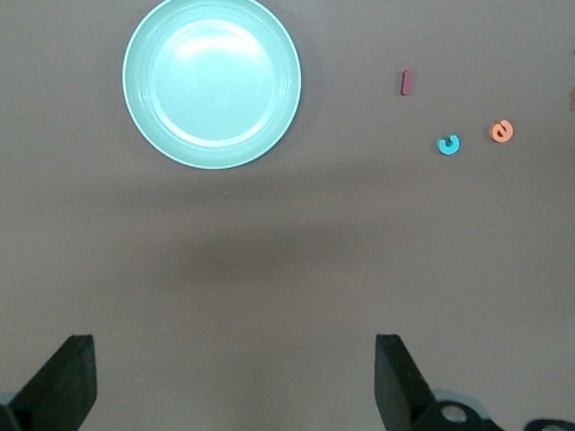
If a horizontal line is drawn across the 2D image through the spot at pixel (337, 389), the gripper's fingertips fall above it.
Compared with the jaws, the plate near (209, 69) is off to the left.
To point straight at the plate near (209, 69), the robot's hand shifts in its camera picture up.
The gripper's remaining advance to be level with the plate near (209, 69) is 39.2 centimetres.
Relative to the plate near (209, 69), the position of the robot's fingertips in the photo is lower.
